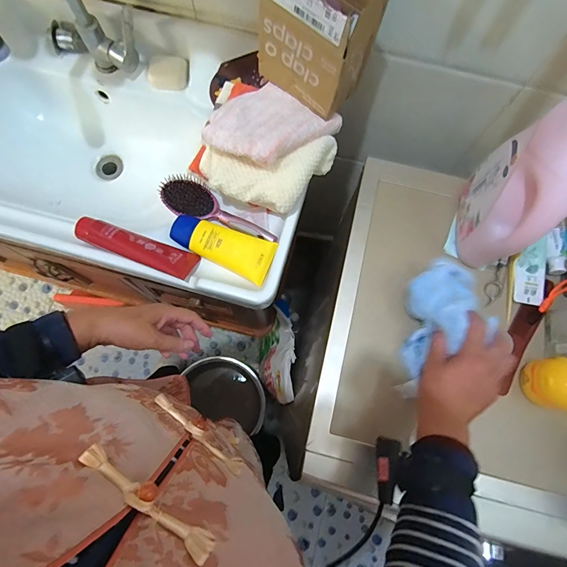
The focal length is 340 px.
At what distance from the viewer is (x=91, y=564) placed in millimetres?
150

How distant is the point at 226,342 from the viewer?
1.330 metres

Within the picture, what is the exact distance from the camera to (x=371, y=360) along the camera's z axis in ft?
1.641

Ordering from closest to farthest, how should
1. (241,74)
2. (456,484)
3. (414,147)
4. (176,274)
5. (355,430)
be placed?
1. (456,484)
2. (355,430)
3. (176,274)
4. (241,74)
5. (414,147)

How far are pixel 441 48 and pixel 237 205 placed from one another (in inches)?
16.97

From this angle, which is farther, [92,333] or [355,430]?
[355,430]

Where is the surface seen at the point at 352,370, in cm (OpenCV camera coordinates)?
(10.0, 12.7, 50.1)

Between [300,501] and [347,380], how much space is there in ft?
3.037

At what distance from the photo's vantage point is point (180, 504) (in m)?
0.196

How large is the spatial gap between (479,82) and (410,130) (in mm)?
155

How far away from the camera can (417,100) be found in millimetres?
711

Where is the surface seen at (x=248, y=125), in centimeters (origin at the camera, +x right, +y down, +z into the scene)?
(-5.4, -24.4, 53.2)

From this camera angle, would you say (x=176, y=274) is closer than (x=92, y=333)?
No

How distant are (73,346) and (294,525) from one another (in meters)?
1.104

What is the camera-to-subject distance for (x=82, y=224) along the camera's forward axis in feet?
1.795

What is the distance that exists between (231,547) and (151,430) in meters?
0.085

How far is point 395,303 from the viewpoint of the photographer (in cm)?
52.9

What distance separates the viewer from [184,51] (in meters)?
0.668

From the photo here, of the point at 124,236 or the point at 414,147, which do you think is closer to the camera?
the point at 124,236

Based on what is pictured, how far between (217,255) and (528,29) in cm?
58.2

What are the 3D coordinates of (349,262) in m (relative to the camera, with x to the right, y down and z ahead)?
(0.105, -0.033, 0.549)

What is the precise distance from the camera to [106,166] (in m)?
0.794

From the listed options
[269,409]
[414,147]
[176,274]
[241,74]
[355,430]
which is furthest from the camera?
[269,409]
